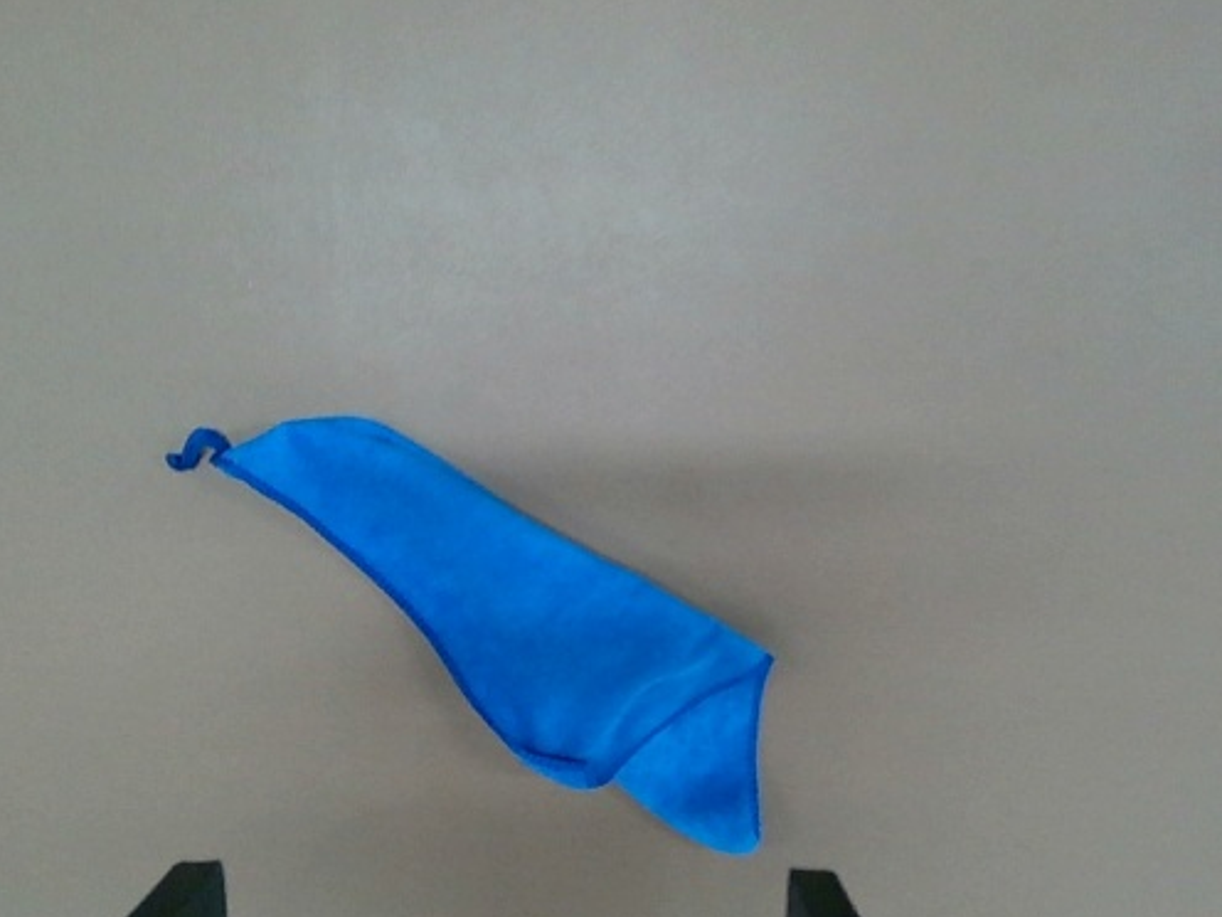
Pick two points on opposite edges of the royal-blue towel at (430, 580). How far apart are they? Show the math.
True span ≈ 34.5 cm
Endpoints: (190, 439), (755, 771)
Span in the image = √((755 - 190)² + (771 - 439)²) = 655 px
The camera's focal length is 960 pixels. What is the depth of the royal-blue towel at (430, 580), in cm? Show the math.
Distance from the camera = focal length × true span / span in the image = 960 × 34.5 / 655 = 50.6 cm
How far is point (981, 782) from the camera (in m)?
0.535
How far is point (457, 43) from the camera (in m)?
0.448
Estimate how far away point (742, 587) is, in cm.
51.0
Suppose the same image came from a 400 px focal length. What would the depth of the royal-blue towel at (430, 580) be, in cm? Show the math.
Distance from the camera = focal length × true span / span in the image = 400 × 34.5 / 655 = 21.1 cm
